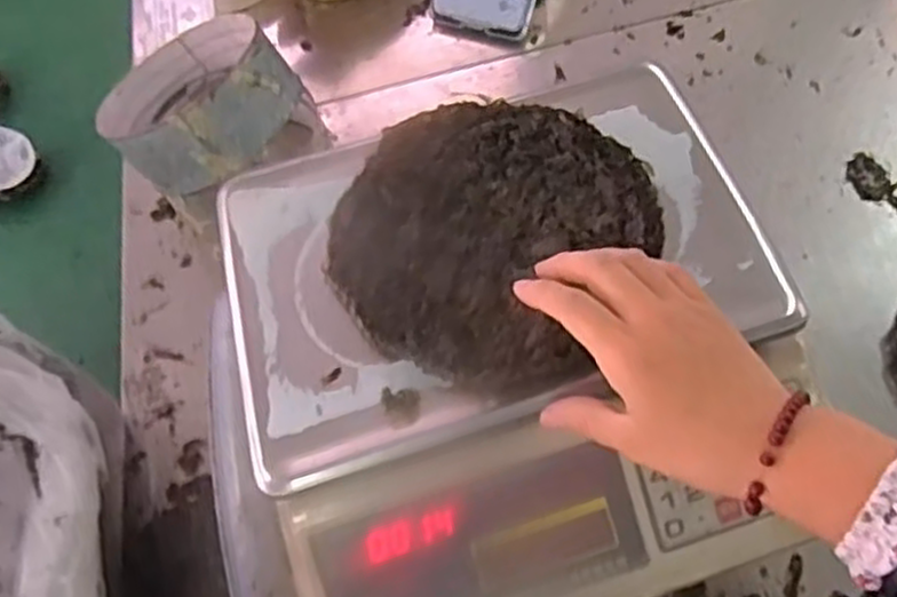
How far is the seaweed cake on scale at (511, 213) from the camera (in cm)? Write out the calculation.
Edge pixels: (326, 249), (664, 249)
True size ≈ 20.9 cm
Size in pixels = 664 - 326 = 338 px
Focal length ≈ 860 px
Distance = focal length * true size / size in pixels = 860 * 20.9 / 338 = 53.2 cm
